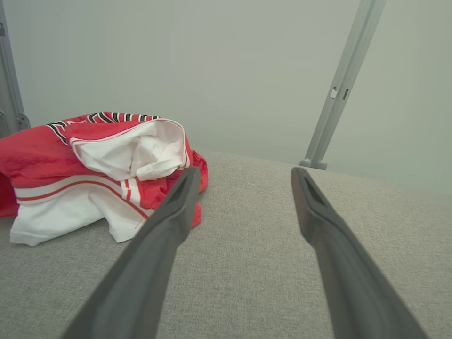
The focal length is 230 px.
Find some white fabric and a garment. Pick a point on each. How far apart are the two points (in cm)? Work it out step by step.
White fabric: at (142, 153), depth ≈ 23.6 cm
Garment: at (36, 179), depth ≈ 20.0 cm
Offset in the image plane ≈ 8.7 cm
Depth offset = 23.6 - 20.0 = 3.6 cm
Straight-line distance = √(offset in the image plane² + depth offset²) = √(8.7² + 3.6²) = 9.4 cm
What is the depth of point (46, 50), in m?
0.594
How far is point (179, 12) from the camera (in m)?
0.577
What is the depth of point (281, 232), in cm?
28.3
